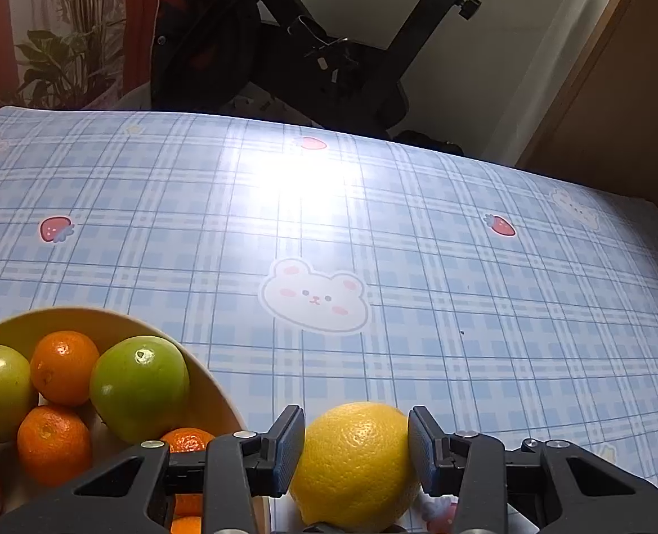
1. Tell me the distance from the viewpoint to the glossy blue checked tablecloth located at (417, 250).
29.7 centimeters
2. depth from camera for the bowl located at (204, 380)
17.5 centimeters
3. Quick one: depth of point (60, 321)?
17.8 centimeters
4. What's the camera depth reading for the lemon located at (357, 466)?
13.1 centimeters
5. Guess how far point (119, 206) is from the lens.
26.8 centimeters
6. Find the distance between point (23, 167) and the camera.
27.7 centimeters
